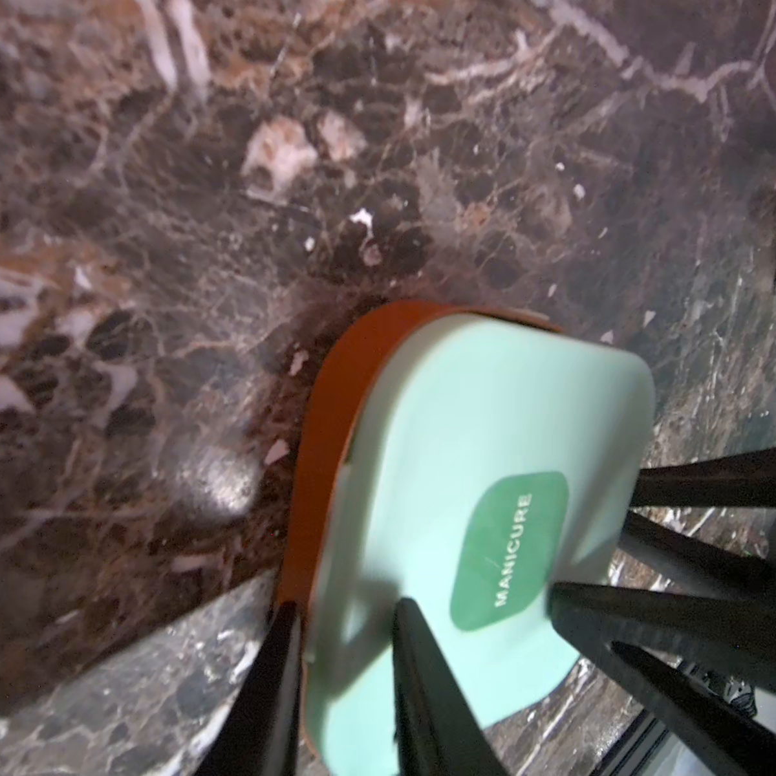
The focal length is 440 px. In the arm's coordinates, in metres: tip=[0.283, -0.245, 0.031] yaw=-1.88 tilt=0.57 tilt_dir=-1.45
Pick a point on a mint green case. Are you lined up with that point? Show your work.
Mint green case: pixel (487, 478)
Where the gripper would land: (345, 622)
Error right in the image ≈ 0.034 m
Error up in the image ≈ 0.026 m
Image right, in the arm's axes = (cos(yaw), sin(yaw)) = (cos(-1.88), sin(-1.88)) = (-0.304, -0.953)
Image up, in the arm's axes = (-sin(yaw), cos(yaw)) = (0.953, -0.304)
Move = error right × image right + error up × image up = 0.034 × (-0.304, -0.953) + 0.026 × (0.953, -0.304) = (0.014, -0.040) m
Goal = tip + move = (0.283, -0.245) + (0.014, -0.040) = (0.297, -0.285) m
Distance to move = √(0.014² + (-0.040)²) = 0.042 m
Lined up (within 0.02 m)? 0.042 ≥ 0.02, so no
